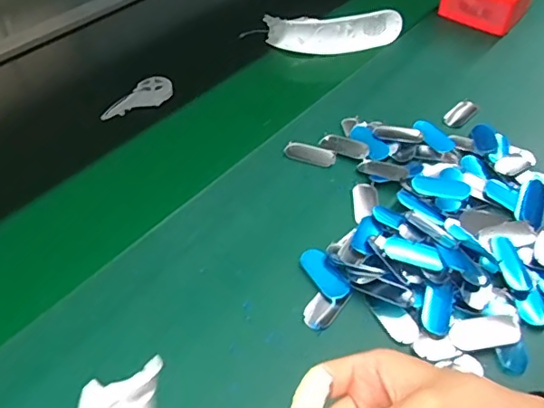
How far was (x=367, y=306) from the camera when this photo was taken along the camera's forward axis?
0.482 m

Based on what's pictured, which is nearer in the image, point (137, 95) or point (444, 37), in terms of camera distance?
point (137, 95)

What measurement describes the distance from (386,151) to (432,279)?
0.172 metres

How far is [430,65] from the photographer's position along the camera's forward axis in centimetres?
68.6

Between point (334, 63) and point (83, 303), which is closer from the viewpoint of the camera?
point (83, 303)

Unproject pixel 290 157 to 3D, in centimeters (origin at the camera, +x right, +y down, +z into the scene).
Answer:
(2.1, -5.2, 60.8)

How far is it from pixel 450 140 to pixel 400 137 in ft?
0.191

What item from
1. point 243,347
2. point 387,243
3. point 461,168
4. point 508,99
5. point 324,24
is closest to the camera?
point 243,347

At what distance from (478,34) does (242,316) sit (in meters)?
0.560

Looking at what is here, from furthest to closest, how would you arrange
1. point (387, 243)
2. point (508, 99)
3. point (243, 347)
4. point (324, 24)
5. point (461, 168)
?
point (324, 24), point (508, 99), point (461, 168), point (387, 243), point (243, 347)

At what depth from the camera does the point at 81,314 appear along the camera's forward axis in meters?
0.469

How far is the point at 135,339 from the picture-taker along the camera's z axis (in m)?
0.453

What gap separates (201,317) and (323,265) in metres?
0.119

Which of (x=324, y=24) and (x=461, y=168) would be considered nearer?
(x=461, y=168)

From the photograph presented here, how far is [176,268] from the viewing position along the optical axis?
1.636 ft

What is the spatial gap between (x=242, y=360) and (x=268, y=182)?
0.661 feet

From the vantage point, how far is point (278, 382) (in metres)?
0.442

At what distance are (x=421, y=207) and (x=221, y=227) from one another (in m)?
0.202

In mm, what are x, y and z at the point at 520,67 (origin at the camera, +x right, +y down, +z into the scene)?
(340, -187, 721)

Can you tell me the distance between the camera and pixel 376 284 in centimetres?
49.4

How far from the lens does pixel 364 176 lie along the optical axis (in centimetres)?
58.1

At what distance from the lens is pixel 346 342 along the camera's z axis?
1.510 ft

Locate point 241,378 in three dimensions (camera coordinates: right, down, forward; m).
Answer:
(-0.024, 0.137, 0.443)
